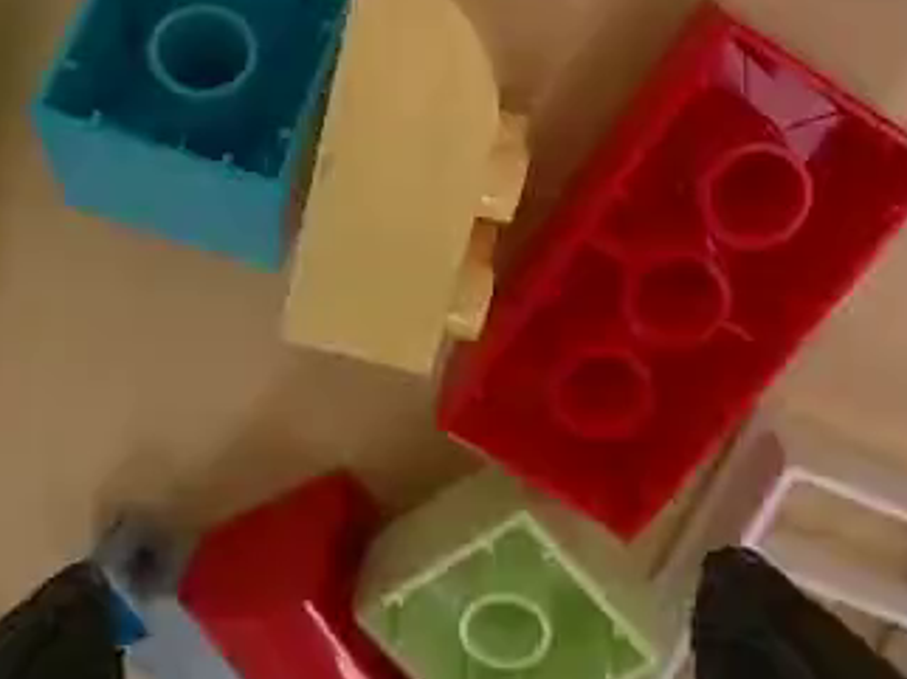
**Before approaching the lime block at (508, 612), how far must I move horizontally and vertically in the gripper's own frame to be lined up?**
Right 15 mm / down 51 mm.

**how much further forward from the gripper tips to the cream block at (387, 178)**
About 48 mm.

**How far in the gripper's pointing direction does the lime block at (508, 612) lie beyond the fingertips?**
About 50 mm.

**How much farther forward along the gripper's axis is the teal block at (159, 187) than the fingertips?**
About 56 mm.

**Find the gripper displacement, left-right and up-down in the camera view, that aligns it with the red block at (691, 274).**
Right 36 mm / up 4 mm.

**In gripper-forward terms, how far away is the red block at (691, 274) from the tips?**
About 54 mm.

